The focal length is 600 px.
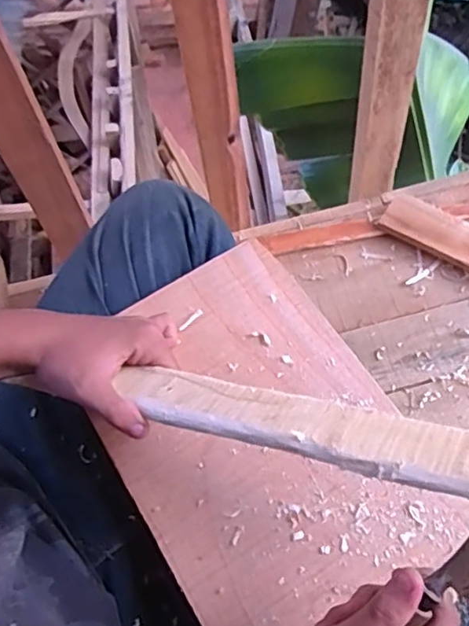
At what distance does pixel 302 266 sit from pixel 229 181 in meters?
0.148

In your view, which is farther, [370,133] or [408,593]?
[370,133]

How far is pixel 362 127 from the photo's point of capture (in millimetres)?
731

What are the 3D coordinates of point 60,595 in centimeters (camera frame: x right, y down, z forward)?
(-11.8, 19.5, 41.5)

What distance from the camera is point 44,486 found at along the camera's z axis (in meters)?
0.509

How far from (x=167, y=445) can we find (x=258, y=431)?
0.131 metres

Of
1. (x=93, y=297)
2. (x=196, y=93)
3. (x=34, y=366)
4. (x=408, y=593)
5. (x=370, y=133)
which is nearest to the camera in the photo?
(x=408, y=593)

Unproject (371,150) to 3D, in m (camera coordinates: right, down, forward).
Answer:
(0.178, -0.206, 0.761)

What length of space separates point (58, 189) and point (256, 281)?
32.2cm

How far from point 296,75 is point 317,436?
80.3 centimetres

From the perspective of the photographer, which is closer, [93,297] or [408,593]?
[408,593]

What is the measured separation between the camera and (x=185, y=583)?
1.375ft

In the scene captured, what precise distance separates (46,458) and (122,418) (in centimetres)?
15.3

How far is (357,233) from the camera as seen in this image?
80.7 cm

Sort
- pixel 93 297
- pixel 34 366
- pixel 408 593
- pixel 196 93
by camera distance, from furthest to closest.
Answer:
pixel 196 93 > pixel 93 297 > pixel 34 366 > pixel 408 593

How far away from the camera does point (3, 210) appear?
2.090 meters

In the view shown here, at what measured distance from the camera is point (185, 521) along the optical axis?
17.24 inches

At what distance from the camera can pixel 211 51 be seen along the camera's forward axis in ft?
1.972

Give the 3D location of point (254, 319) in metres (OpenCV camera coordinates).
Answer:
(0.019, 0.007, 0.505)

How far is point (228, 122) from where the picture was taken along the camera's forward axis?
678 millimetres

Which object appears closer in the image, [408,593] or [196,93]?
[408,593]

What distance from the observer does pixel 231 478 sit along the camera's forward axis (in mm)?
447

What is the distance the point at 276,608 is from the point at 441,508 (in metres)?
0.136
